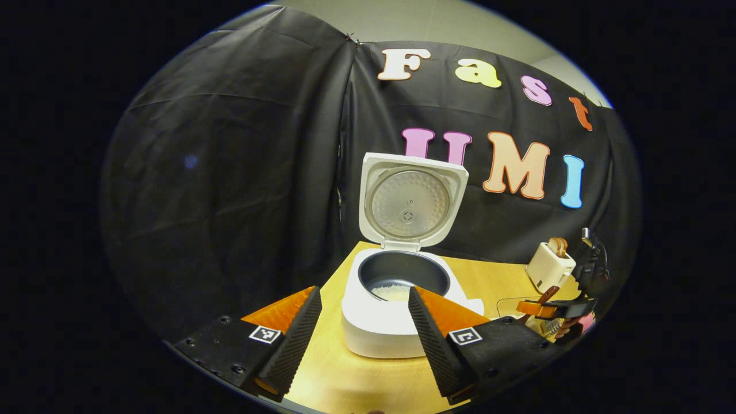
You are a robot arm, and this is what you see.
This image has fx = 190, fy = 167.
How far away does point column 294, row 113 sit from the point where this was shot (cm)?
approx. 52.5 centimetres

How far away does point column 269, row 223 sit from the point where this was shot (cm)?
approx. 55.0 centimetres

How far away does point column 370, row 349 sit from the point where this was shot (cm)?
approx. 19.7 centimetres

